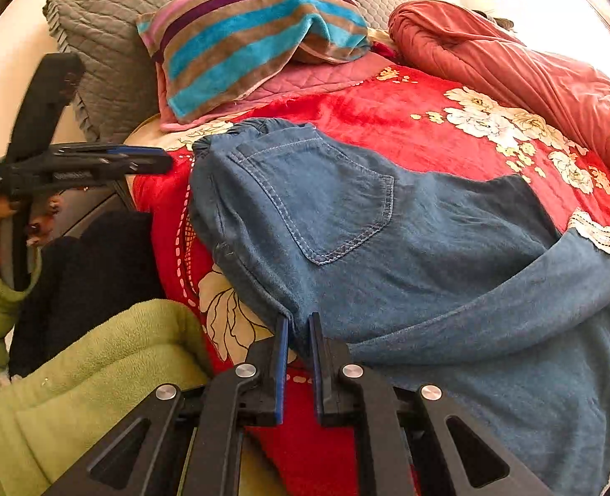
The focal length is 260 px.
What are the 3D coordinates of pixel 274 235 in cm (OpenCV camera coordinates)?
(-1.7, -0.7, 14.1)

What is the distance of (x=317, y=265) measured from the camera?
14.7cm

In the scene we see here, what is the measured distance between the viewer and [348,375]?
0.07 m

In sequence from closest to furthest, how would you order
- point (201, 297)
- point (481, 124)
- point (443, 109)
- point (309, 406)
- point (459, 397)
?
1. point (459, 397)
2. point (309, 406)
3. point (201, 297)
4. point (481, 124)
5. point (443, 109)

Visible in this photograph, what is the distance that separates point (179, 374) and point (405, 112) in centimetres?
42.7

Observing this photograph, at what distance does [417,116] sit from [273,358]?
0.39m

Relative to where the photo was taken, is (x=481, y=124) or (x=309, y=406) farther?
(x=481, y=124)

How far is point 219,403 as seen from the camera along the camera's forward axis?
2.30 inches

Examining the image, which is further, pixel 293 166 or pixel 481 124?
pixel 481 124

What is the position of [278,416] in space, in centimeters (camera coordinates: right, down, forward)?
(-0.7, 4.8, 6.1)

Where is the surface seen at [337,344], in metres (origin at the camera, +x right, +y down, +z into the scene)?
(0.013, 0.037, 0.093)

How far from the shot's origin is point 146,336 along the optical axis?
126mm

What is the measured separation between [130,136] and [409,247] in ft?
2.25

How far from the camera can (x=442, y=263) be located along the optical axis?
0.444ft

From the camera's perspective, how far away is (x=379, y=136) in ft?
0.96

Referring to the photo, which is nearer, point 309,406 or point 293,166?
point 309,406

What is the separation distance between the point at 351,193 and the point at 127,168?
17.2cm

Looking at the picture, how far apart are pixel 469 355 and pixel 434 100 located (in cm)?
46.9

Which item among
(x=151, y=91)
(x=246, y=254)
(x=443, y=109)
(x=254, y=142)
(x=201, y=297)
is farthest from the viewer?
(x=151, y=91)

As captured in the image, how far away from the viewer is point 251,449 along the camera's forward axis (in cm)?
10.7

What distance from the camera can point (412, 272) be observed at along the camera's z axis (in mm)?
137

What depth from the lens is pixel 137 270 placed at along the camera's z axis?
0.19 meters

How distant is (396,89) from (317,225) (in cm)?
46.5
